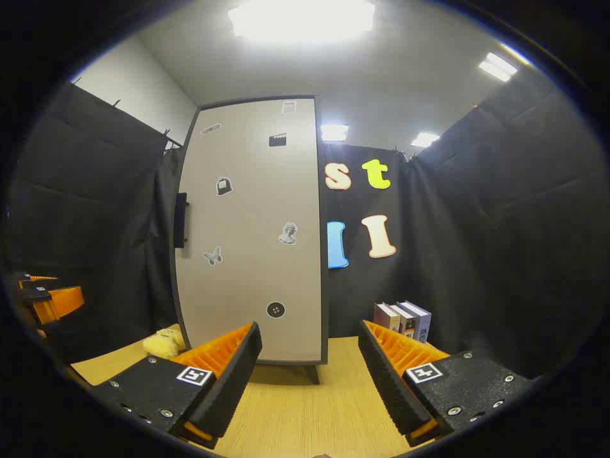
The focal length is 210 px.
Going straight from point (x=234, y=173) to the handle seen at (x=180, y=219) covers 189 millimeters.
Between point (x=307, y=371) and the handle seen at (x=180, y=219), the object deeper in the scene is point (x=307, y=371).
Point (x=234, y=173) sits 464 millimeters from the camera.
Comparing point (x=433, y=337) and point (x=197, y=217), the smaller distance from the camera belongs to point (x=197, y=217).
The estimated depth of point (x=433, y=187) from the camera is 894 millimeters.
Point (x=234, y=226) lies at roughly 450 millimeters from the camera.
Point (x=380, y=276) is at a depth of 1184 millimeters.
